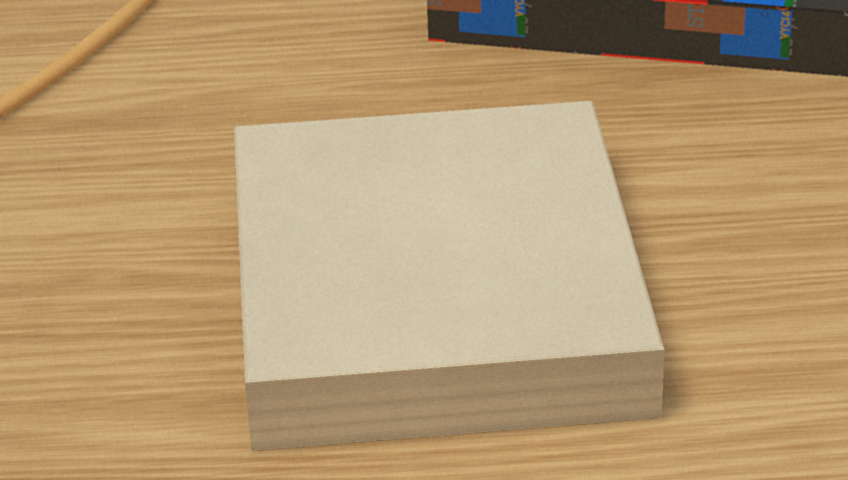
(1) The box at (x=438, y=278) — depth?
A: 55cm B: 17cm C: 31cm D: 10cm
Solution: A
(2) Identify whichever of pixel (x=581, y=29) and pixel (x=533, y=330) lies farther from the camera.
A: pixel (x=581, y=29) B: pixel (x=533, y=330)
Solution: A
(3) What is the Euclidean distance between pixel (x=581, y=29) and the box at (x=438, y=278)?
A: 15cm B: 31cm
Solution: A
(4) what is distance of pixel (x=123, y=251) to the camera
A: 60cm B: 126cm C: 29cm
Solution: A
(5) Pixel (x=61, y=62): less than 100cm from camera?
A: Yes B: No
Solution: A
(6) Q: distance between pixel (x=558, y=104) and pixel (x=790, y=6)?
A: 2cm B: 19cm C: 4cm D: 9cm
Solution: D
(7) Going by depth from the camera, is pixel (x=120, y=403) the nearer one relative to pixel (x=790, y=6)?
A: Yes B: No
Solution: A
